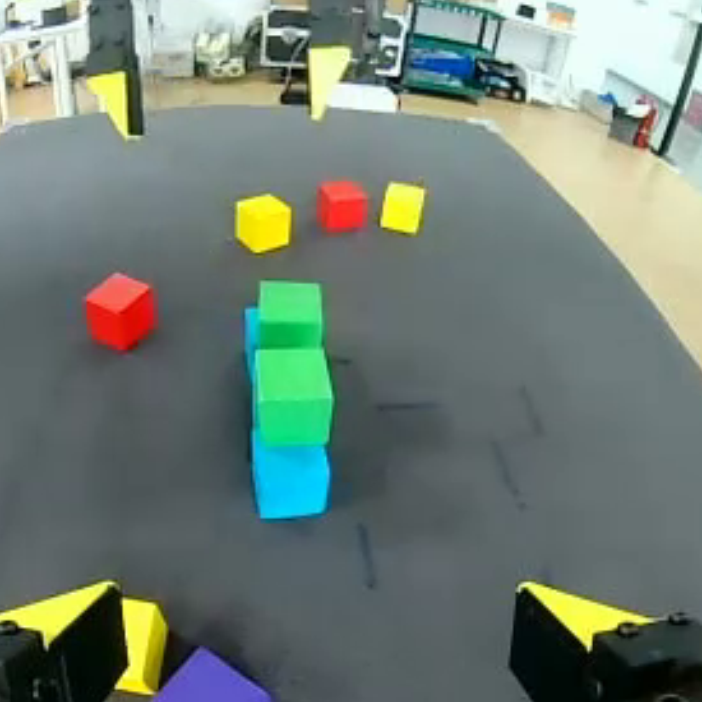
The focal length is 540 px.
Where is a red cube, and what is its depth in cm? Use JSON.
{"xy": [121, 307], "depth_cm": 28.3}
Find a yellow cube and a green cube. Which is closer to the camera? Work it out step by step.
Yellow cube: pixel (261, 215), depth: about 36.7 cm
Green cube: pixel (289, 376), depth: about 21.8 cm
Depths: 21.8 < 36.7
Closer: green cube
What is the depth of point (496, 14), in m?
3.04
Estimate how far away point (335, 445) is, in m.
0.27
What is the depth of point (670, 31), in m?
2.96
